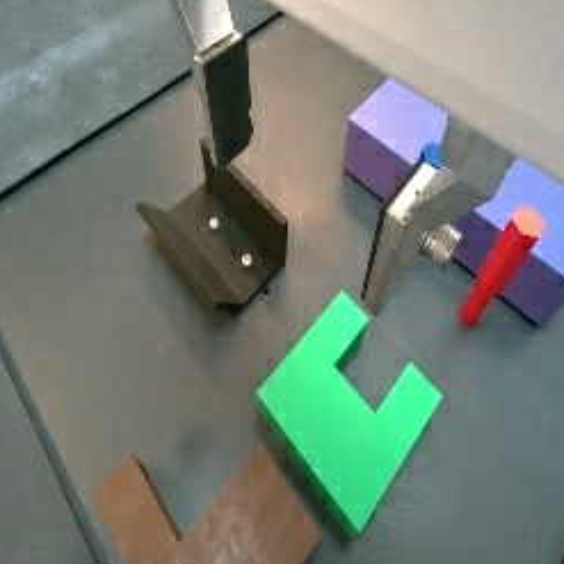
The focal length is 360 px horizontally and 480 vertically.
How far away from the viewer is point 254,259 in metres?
0.35

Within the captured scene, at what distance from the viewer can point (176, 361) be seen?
0.31m

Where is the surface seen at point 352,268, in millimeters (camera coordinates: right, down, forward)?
(70, -10, 354)

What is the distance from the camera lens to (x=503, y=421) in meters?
0.29

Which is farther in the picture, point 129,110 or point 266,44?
point 266,44

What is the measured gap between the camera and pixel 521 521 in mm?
257

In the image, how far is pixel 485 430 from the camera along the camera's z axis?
28.6 centimetres

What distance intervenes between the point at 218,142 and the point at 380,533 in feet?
0.74

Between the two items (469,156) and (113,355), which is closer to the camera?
(469,156)

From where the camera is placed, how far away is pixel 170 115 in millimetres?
455

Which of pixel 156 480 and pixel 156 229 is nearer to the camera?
pixel 156 480

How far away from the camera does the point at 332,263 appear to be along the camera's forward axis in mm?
356

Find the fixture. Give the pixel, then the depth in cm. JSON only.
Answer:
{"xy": [218, 240], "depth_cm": 35.8}

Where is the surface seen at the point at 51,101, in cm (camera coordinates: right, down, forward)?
(-26.6, -15.6, 40.6)

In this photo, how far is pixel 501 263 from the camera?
0.874 feet

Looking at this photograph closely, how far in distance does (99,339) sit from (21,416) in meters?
0.07

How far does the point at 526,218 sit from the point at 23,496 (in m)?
0.38

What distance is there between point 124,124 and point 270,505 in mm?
387
